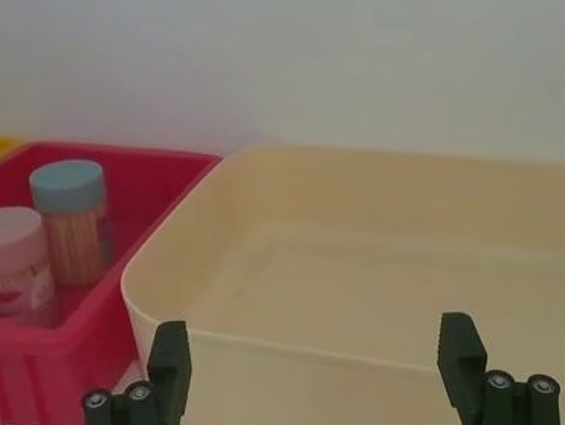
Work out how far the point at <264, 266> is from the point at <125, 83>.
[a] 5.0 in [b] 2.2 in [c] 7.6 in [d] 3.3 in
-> c
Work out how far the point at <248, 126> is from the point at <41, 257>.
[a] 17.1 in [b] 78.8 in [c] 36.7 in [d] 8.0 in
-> d
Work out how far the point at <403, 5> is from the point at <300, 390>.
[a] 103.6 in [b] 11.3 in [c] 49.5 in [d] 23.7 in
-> b
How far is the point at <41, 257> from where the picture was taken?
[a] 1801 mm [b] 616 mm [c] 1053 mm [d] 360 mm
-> d
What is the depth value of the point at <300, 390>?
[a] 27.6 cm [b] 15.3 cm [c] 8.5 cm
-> a
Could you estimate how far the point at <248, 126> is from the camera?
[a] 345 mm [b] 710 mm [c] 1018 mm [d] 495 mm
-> d
